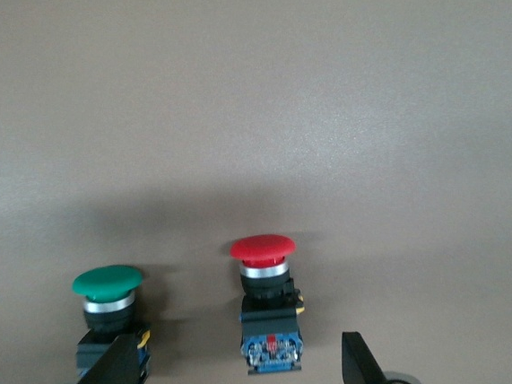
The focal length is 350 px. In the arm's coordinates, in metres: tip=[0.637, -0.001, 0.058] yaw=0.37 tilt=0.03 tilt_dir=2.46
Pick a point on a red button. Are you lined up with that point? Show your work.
Red button: pixel (264, 250)
Spot straight below the gripper: (245, 307)
Offset right in the image ≈ 0.011 m
Offset up in the image ≈ 0.034 m
Image right, in the arm's axes = (cos(yaw), sin(yaw)) = (cos(0.37), sin(0.37)) = (0.932, 0.362)
Image up, in the arm's axes = (-sin(yaw), cos(yaw)) = (-0.362, 0.932)
Move = offset right × image right + offset up × image up = 0.011 × (0.932, 0.362) + 0.034 × (-0.362, 0.932) = (-0.002, 0.036) m
Target = tip + move = (0.637, -0.001) + (-0.002, 0.036) = (0.635, 0.035) m
Distance to move = √((-0.002)² + 0.036²) = 0.036 m
Lined up (within 0.02 m)? 0.036 ≥ 0.02, so no
